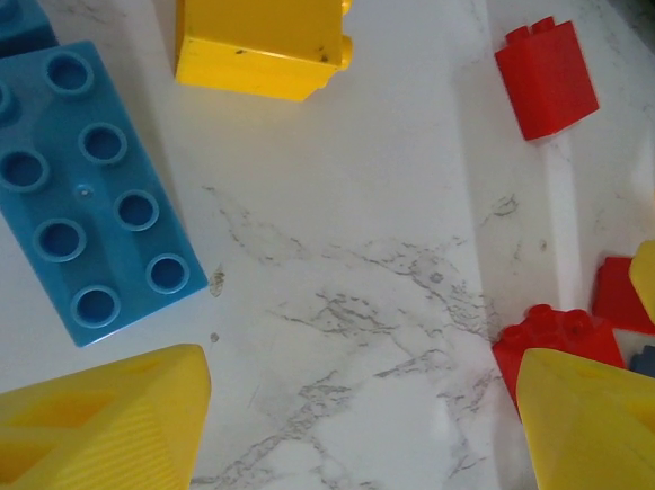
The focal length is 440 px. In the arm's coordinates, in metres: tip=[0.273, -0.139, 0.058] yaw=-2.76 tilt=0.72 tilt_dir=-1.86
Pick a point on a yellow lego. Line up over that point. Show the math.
Yellow lego: pixel (259, 28)
Going straight down, the gripper lands at: (289, 330)
Error right in the image ≈ -0.018 m
Error up in the image ≈ 0.077 m
Image right, in the arm's axes = (cos(yaw), sin(yaw)) = (cos(-2.76), sin(-2.76)) = (-0.928, -0.372)
Image up, in the arm's axes = (-sin(yaw), cos(yaw)) = (0.372, -0.928)
Move = error right * image right + error up * image up = -0.018 * (-0.928, -0.372) + 0.077 * (0.372, -0.928) = (0.045, -0.065) m
New position = tip + move = (0.273, -0.139) + (0.045, -0.065) = (0.318, -0.204) m
Length of the move = sqrt(0.045^2 + (-0.065)^2) = 0.079 m
Lined up to begin with (within 0.02 m)? 0.079 >= 0.02, so no
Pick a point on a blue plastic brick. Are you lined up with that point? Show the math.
Blue plastic brick: pixel (86, 206)
Going straight down, the gripper lands at: (289, 330)
Error right in the image ≈ -0.054 m
Error up in the image ≈ 0.035 m
Image right, in the arm's axes = (cos(yaw), sin(yaw)) = (cos(-2.76), sin(-2.76)) = (-0.928, -0.372)
Image up, in the arm's axes = (-sin(yaw), cos(yaw)) = (0.372, -0.928)
Move = error right * image right + error up * image up = -0.054 * (-0.928, -0.372) + 0.035 * (0.372, -0.928) = (0.063, -0.012) m
New position = tip + move = (0.273, -0.139) + (0.063, -0.012) = (0.336, -0.151) m
Length of the move = sqrt(0.063^2 + (-0.012)^2) = 0.064 m
Lined up (within 0.02 m)? 0.064 >= 0.02, so no
